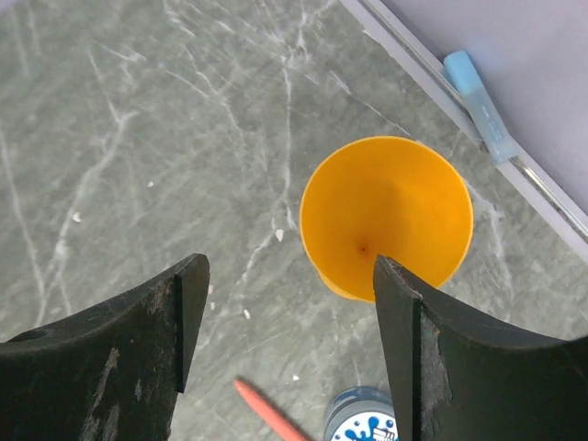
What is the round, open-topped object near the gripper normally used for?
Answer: It is normally used for holding a drink.
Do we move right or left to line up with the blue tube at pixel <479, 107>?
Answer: right
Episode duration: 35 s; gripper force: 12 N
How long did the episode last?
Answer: The episode lasted 35 seconds.
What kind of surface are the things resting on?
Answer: A grey marble-patterned surface
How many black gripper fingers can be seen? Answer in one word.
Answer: Two
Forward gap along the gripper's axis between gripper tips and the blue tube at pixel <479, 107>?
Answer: 24.4 centimetres
